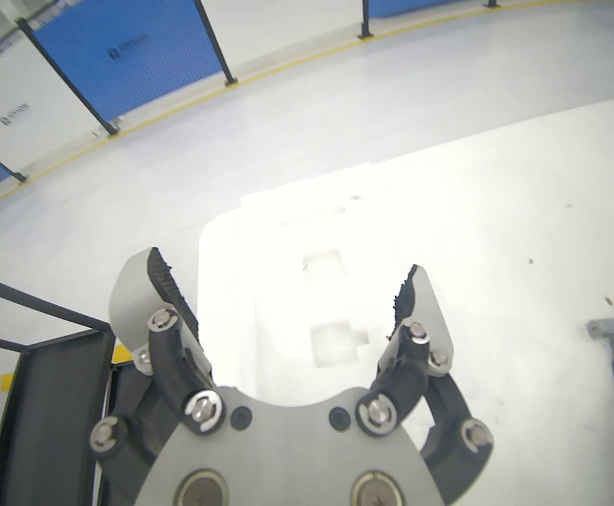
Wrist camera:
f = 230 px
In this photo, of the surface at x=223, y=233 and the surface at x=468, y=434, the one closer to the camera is the surface at x=468, y=434.
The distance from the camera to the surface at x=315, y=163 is 1.389 meters.
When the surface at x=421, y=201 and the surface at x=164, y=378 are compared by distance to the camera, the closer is the surface at x=164, y=378.
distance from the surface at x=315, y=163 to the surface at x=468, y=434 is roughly 1.466 meters
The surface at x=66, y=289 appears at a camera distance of 1.370 meters.
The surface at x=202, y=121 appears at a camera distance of 2.007 meters.
